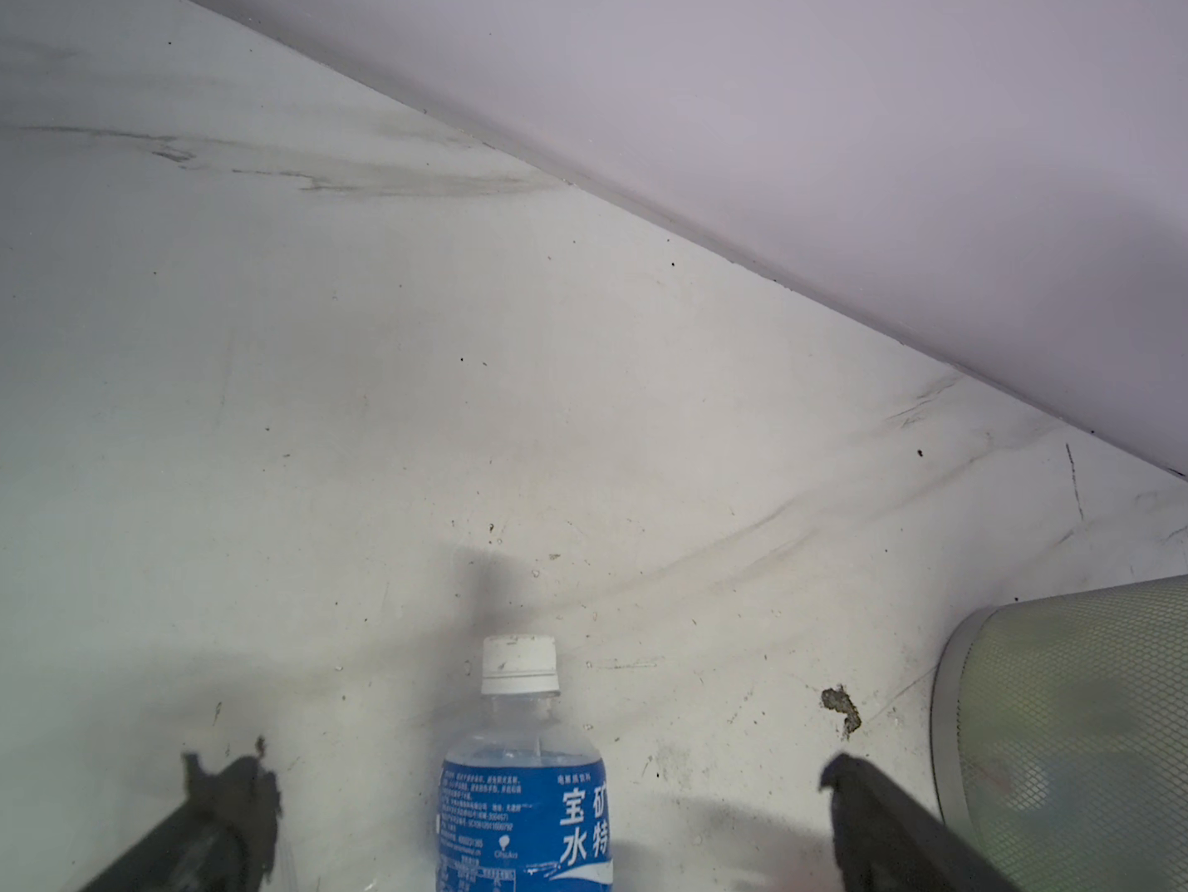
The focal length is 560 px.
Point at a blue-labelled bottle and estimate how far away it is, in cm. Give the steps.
Location: (521, 829)
Edges: (440, 806), (609, 808)
Size in the image = sqrt((609 - 440)^2 + (808 - 806)^2) = 169 px
Actual size ≈ 6.0 cm
Depth = focal length * actual size / size in the image = 560 * 6.0 / 169 = 19.9 cm
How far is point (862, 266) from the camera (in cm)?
43.2
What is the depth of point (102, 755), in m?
0.193
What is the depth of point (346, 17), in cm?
31.9
